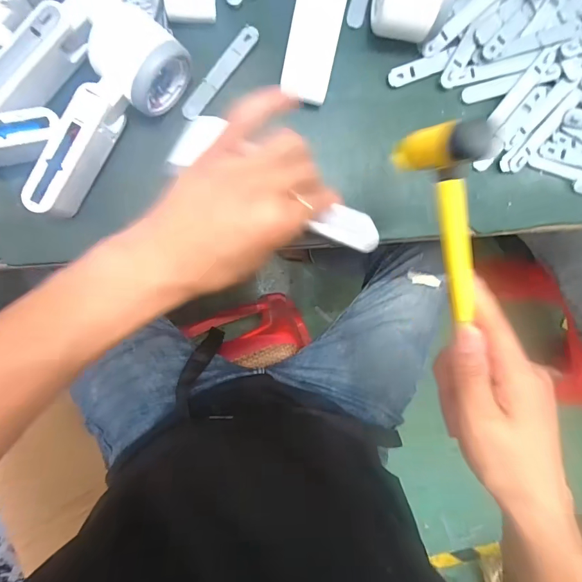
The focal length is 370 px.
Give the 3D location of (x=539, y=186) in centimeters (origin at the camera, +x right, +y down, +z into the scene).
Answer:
(24.1, -10.1, 36.0)

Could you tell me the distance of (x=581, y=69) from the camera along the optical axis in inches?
13.57

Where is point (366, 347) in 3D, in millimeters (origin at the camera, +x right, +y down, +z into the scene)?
(110, 82, 543)

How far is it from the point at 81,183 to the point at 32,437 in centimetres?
41.4

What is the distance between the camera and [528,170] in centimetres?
35.7

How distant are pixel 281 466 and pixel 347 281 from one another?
0.827 metres

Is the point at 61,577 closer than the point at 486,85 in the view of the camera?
Yes

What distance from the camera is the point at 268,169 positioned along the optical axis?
23.0 cm

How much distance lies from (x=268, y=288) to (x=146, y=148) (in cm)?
73.5

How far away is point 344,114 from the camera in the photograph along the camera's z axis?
0.336m

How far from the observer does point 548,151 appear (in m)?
0.356

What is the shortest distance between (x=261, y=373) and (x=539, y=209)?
1.188 feet

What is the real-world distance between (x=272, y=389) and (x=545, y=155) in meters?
0.383

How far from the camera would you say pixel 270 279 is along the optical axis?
1064mm

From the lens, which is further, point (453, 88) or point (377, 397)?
point (377, 397)

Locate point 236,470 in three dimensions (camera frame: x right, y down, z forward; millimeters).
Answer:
(-45, 148, 306)

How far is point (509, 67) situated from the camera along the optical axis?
341 millimetres

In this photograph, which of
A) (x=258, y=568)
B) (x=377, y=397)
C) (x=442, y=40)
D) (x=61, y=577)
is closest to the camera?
(x=258, y=568)

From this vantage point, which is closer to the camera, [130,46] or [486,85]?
[130,46]

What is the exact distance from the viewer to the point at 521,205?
1.179 ft

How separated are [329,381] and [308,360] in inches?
1.72

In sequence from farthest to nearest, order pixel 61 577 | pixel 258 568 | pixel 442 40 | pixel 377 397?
pixel 377 397
pixel 442 40
pixel 61 577
pixel 258 568

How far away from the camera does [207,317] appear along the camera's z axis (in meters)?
0.896
